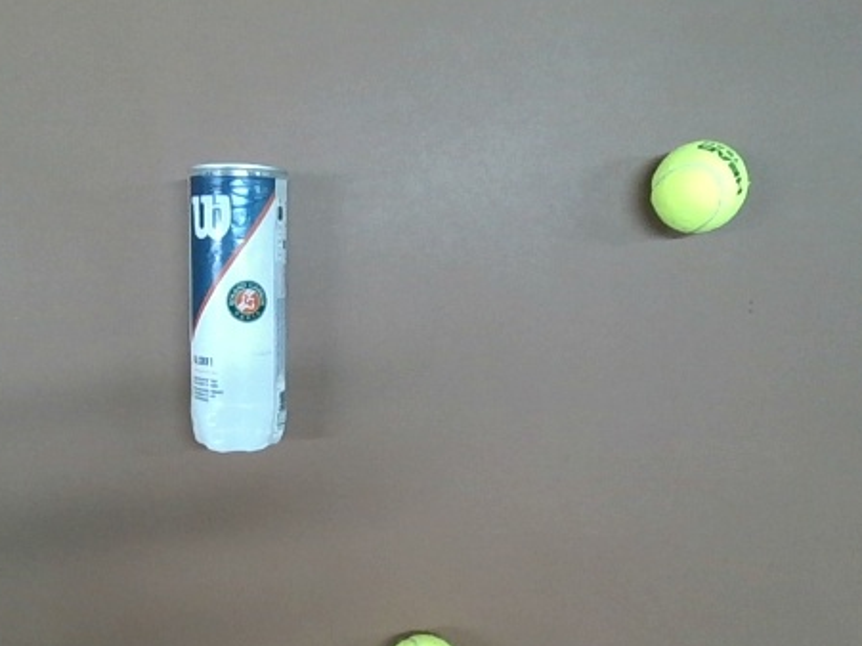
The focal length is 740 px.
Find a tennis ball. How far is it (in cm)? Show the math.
Pixel: (702, 182)
Edges: (700, 142), (700, 232)
Size in pixels = 232 − 142 = 90 px
Actual size ≈ 6.4 cm
Distance = focal length × actual size / size in pixels = 740 × 6.4 / 90 = 52.6 cm
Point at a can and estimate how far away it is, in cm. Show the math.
Pixel: (237, 199)
Edges: (237, 163), (237, 450)
Size in pixels = 450 − 163 = 287 px
Actual size ≈ 21.0 cm
Distance = focal length × actual size / size in pixels = 740 × 21.0 / 287 = 54.1 cm
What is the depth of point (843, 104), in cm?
57.3
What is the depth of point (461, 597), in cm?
66.1
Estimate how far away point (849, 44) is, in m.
0.564
